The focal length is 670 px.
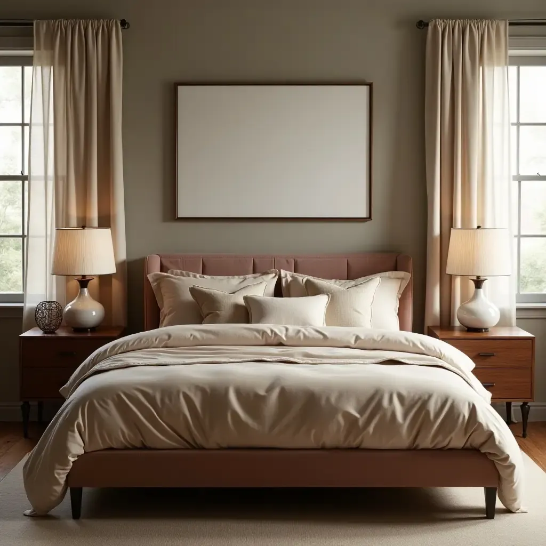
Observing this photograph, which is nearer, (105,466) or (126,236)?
(105,466)

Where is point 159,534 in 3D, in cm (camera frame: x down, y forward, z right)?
(112, 286, -49)

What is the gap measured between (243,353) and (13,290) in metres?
2.41

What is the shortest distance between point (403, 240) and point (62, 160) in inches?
97.4

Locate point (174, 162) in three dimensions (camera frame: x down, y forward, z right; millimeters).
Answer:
(-793, 4781, -709)

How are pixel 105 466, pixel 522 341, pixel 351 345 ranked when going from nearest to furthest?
pixel 105 466
pixel 351 345
pixel 522 341

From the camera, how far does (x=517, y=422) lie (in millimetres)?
4695

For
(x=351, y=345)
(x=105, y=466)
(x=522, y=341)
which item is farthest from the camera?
(x=522, y=341)

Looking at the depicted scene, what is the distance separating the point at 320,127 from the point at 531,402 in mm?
2484

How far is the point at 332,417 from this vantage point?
287 cm

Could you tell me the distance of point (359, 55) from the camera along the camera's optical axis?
473cm

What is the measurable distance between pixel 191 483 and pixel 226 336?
0.84m

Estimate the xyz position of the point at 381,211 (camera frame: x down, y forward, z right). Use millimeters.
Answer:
(-443, 4797, 780)

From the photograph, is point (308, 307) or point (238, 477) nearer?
point (238, 477)

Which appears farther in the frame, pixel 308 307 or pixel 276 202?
pixel 276 202

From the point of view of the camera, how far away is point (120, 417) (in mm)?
2904

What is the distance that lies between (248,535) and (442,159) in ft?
9.60

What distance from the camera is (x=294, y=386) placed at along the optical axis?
292 cm

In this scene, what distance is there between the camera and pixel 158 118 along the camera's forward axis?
4.77 metres

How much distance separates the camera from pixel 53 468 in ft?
9.41

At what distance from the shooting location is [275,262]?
469cm

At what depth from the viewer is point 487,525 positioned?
9.64 feet

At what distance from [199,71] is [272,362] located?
2449 mm
